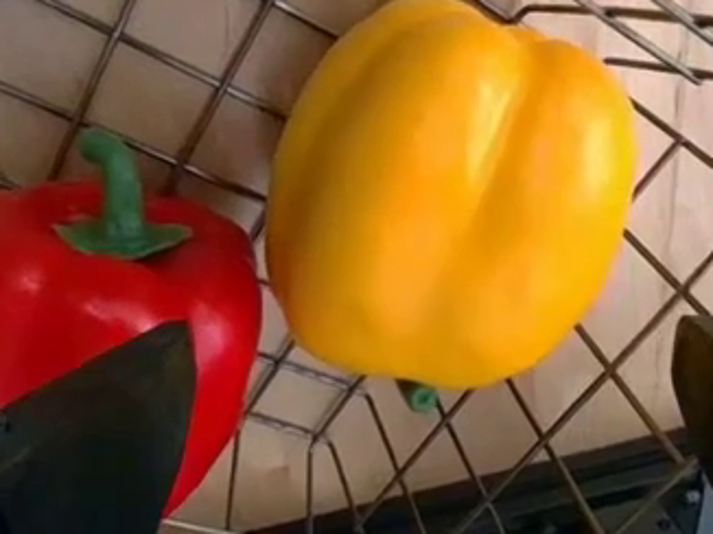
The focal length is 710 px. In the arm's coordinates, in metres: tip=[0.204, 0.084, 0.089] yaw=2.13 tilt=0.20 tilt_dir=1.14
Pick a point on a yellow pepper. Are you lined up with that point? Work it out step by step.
Yellow pepper: at (451, 189)
Where the gripper would land: (400, 253)
Offset right in the image: about 0.010 m
Offset up in the image: about 0.012 m
Image right, in the arm's axes = (cos(yaw), sin(yaw)) = (cos(2.13), sin(2.13)) = (-0.531, 0.848)
Image up, in the arm's axes = (-sin(yaw), cos(yaw)) = (-0.848, -0.531)
Move = offset right * image right + offset up * image up = 0.010 * (-0.531, 0.848) + 0.012 * (-0.848, -0.531) = (-0.015, 0.002) m
New position = tip + move = (0.204, 0.084) + (-0.015, 0.002) = (0.189, 0.086) m
Distance to move = sqrt((-0.015)^2 + 0.002^2) = 0.015 m
Lined up (within 0.02 m)? 0.015 < 0.02, so yes
